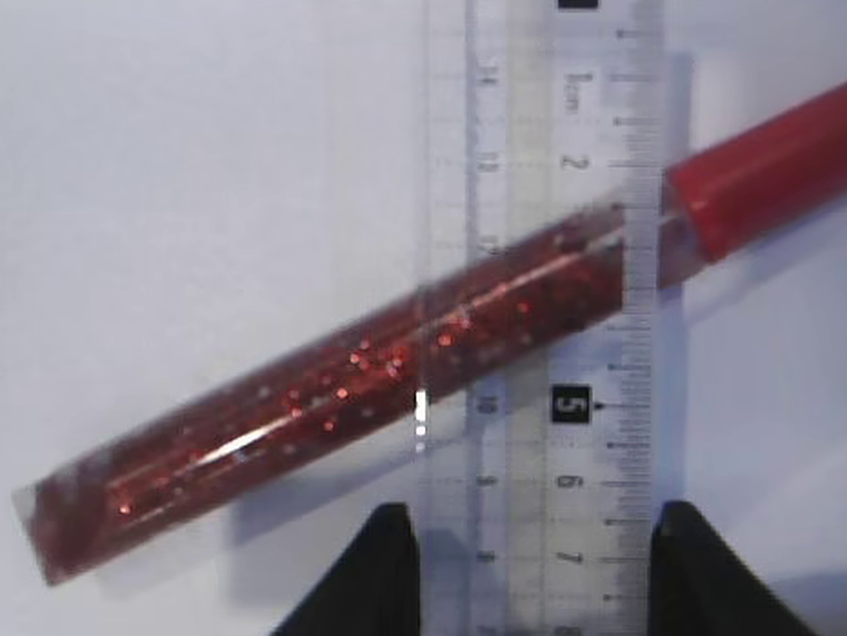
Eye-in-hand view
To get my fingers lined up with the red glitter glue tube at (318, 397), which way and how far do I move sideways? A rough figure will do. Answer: I'd say 3cm to the left.
